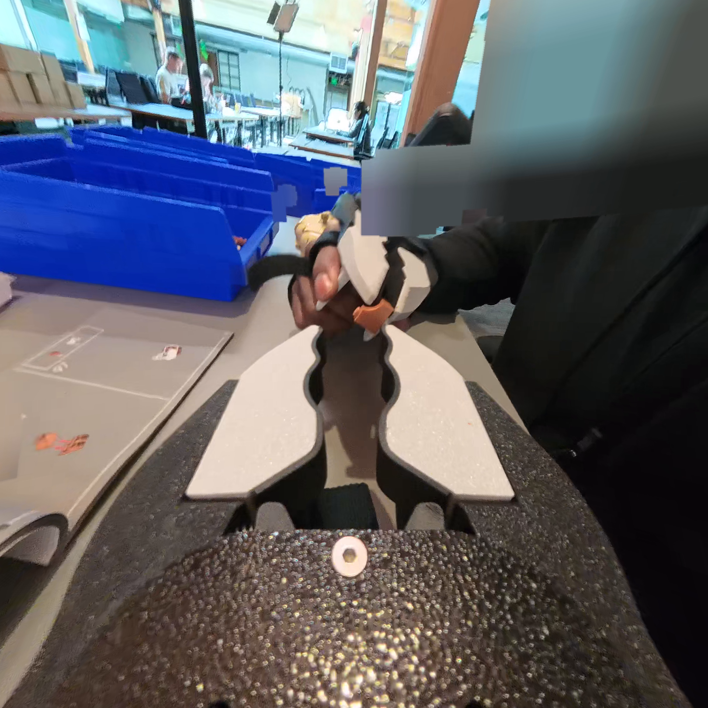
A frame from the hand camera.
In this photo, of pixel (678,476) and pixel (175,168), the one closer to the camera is pixel (678,476).
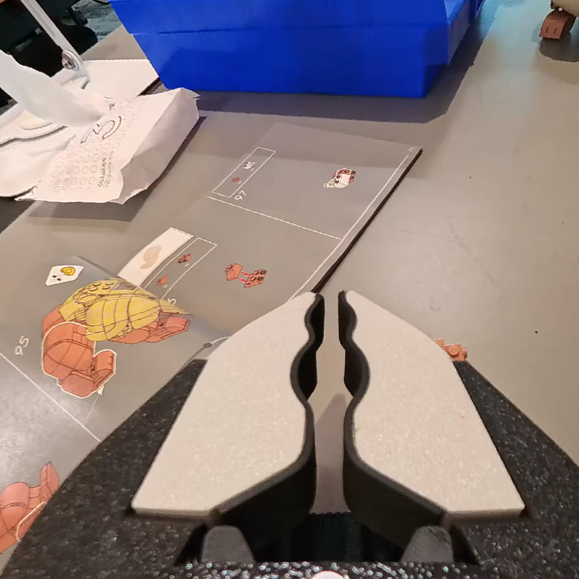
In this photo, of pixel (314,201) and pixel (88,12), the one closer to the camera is pixel (314,201).
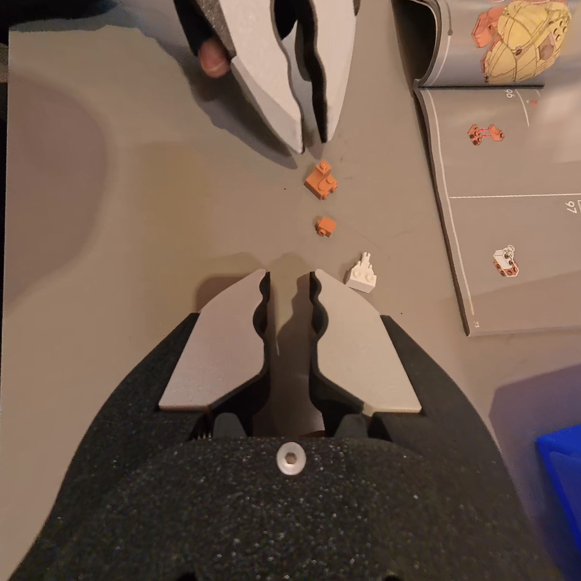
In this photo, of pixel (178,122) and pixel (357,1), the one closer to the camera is pixel (357,1).
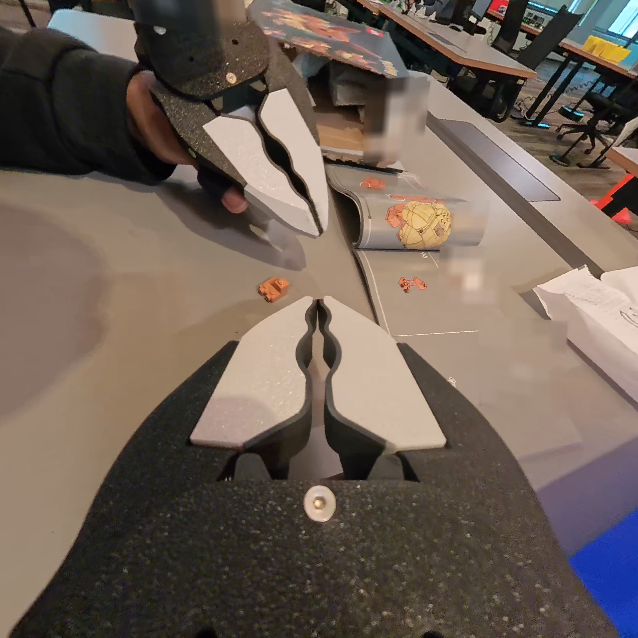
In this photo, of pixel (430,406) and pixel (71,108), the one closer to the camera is pixel (430,406).
